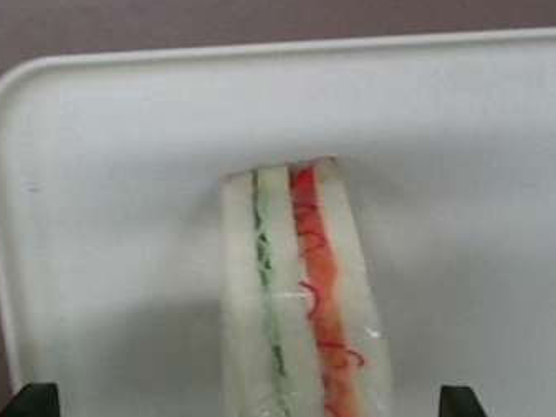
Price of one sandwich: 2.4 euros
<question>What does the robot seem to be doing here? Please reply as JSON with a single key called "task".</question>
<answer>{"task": "reaching to pick up or having just put down a food item"}</answer>
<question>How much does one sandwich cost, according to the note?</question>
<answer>One sandwich costs 2.4 euros.</answer>
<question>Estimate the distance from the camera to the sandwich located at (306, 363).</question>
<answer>~20.6cm</answer>
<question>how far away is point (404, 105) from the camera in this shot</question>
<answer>~26.6cm</answer>
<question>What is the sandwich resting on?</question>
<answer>The sandwich is resting on a white tray.</answer>
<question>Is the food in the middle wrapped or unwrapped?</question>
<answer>It looks wrapped in clear plastic.</answer>
